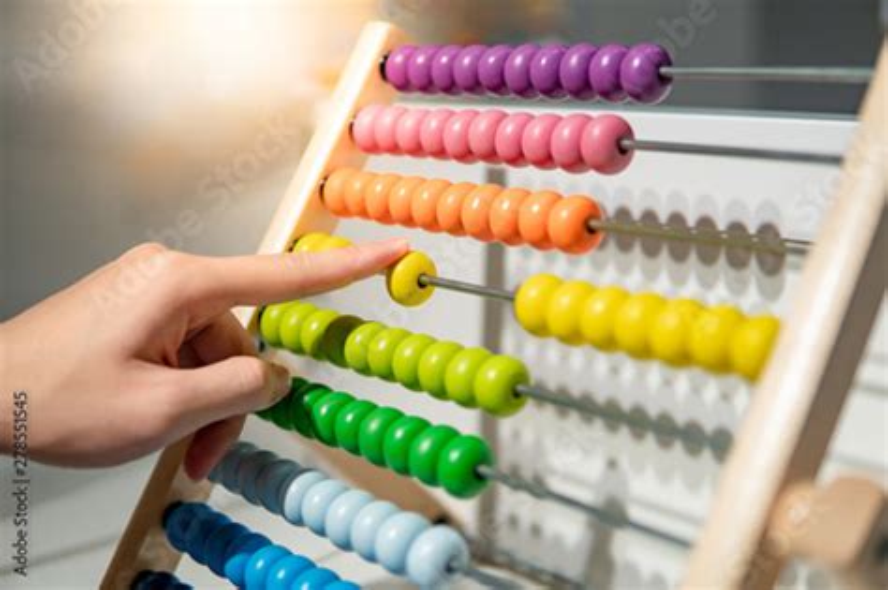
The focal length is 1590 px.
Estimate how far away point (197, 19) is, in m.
0.598
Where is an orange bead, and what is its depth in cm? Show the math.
Position in the image: (574, 225)
Edge pixels: (574, 253), (576, 195)
Size in the image = √((576 − 574)² + (253 − 195)²) = 58 px
Physical size ≈ 1.7 cm
Depth = focal length × physical size ÷ size in the image = 1590 × 1.7 ÷ 58 = 46.6 cm
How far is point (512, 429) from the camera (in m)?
0.578
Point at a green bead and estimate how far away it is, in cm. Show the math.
Position in the image: (463, 465)
Edge pixels: (458, 497), (471, 435)
Size in the image = √((471 − 458)² + (497 − 435)²) = 63 px
Physical size ≈ 1.8 cm
Depth = focal length × physical size ÷ size in the image = 1590 × 1.8 ÷ 63 = 45.4 cm
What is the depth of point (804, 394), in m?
0.365
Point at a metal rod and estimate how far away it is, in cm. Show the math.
Position in the image: (703, 236)
Edge pixels: (587, 223), (810, 248)
Size in the image = √((810 − 587)² + (248 − 223)²) = 224 px
Physical size ≈ 6.3 cm
Depth = focal length × physical size ÷ size in the image = 1590 × 6.3 ÷ 224 = 44.7 cm
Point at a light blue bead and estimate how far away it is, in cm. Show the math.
Position in the image: (345, 517)
Edge pixels: (332, 542), (358, 489)
Size in the image = √((358 − 332)² + (542 − 489)²) = 59 px
Physical size ≈ 1.7 cm
Depth = focal length × physical size ÷ size in the image = 1590 × 1.7 ÷ 59 = 45.8 cm
